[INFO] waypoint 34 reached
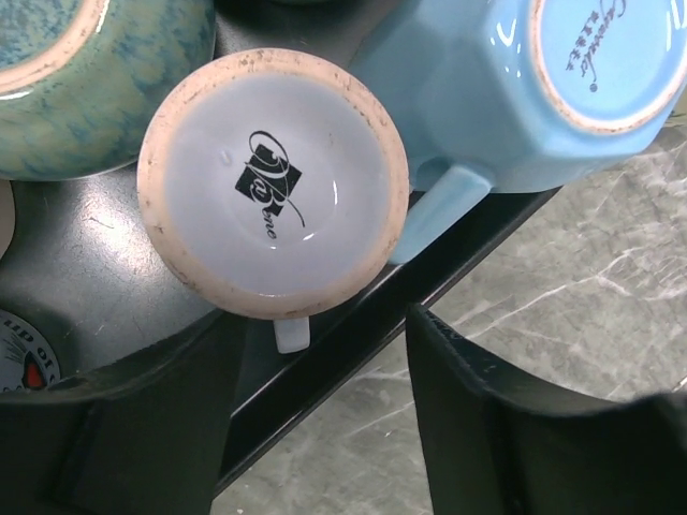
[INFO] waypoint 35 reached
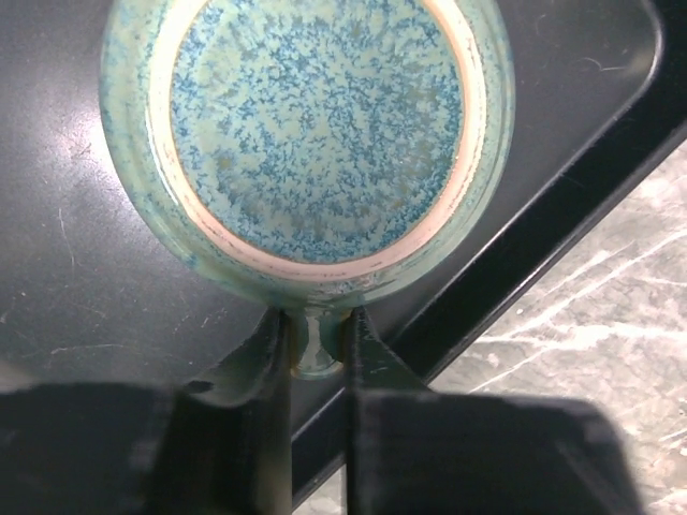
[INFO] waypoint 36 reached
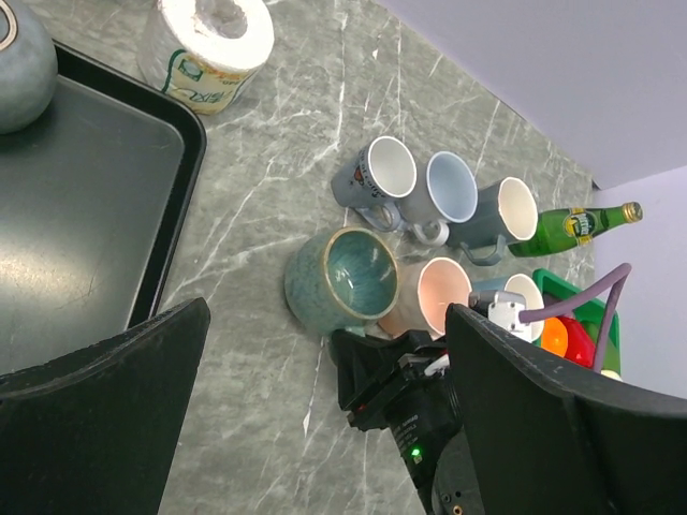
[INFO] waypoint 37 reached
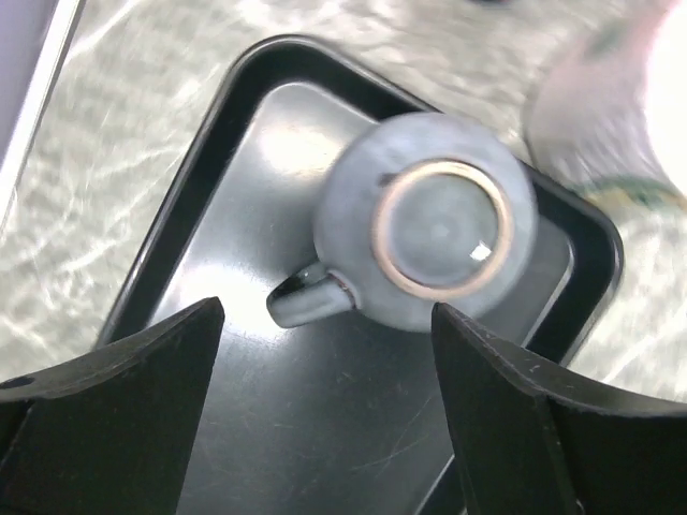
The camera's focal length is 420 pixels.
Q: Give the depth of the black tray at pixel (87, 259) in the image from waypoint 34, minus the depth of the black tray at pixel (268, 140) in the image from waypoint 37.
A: -50 millimetres
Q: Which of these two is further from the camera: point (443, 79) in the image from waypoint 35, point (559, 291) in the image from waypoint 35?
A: point (559, 291) in the image from waypoint 35
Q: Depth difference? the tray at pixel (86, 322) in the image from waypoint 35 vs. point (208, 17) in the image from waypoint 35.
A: approx. 100 millimetres
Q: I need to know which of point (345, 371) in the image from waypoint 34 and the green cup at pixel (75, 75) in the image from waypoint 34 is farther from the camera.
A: point (345, 371) in the image from waypoint 34
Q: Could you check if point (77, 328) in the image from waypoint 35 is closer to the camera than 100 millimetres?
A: no
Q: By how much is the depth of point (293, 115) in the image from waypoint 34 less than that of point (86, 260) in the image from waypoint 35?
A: 73 millimetres
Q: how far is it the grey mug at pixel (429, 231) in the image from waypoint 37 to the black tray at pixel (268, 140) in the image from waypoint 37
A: approx. 120 millimetres
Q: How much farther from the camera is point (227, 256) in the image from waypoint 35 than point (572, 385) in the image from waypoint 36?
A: 20 millimetres
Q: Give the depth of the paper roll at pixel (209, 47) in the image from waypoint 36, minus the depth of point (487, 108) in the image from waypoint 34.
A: 242 millimetres
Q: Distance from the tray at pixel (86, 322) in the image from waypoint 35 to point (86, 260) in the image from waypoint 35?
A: approx. 29 millimetres
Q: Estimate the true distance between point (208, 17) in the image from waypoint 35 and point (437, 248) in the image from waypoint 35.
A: approx. 72 millimetres
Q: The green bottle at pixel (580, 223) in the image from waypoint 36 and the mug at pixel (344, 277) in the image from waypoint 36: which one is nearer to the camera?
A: the mug
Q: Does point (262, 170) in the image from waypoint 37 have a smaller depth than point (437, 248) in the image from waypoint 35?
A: no
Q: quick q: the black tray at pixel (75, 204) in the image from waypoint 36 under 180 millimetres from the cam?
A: no
